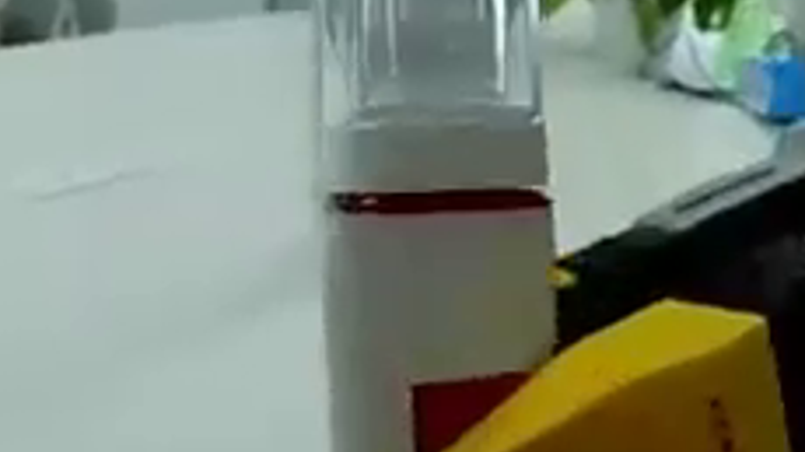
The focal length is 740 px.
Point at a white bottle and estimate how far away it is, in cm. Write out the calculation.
Location: (428, 89)
Endpoints: (326, 312), (550, 306)
Size in the image = sqrt((550 - 326)^2 + (312 - 306)^2) = 224 px
Physical size: about 2.7 cm
Depth = focal length * physical size / size in the image = 740 * 2.7 / 224 = 8.9 cm
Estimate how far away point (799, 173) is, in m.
0.135
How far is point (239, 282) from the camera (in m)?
0.445
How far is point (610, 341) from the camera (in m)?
0.086
